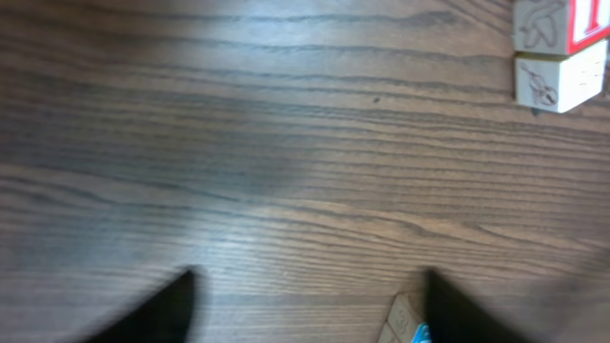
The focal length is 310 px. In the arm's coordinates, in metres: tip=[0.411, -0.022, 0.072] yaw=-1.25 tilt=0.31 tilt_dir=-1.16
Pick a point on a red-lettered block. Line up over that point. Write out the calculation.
Red-lettered block: at (559, 25)
Where the gripper would land: (258, 174)
Offset right in the image ≈ 0.149 m
Offset up in the image ≈ 0.076 m
Image right, in the arm's axes = (cos(yaw), sin(yaw)) = (cos(-1.25), sin(-1.25)) = (0.315, -0.949)
Image up, in the arm's axes = (-sin(yaw), cos(yaw)) = (0.949, 0.315)
Move = offset right * image right + offset up * image up = 0.149 * (0.315, -0.949) + 0.076 * (0.949, 0.315) = (0.119, -0.117) m
Target = tip + move = (0.411, -0.022) + (0.119, -0.117) = (0.530, -0.139) m
Length of the move = sqrt(0.119^2 + (-0.117)^2) = 0.167 m
Lined up already (within 0.02 m)? 0.167 >= 0.02, so no
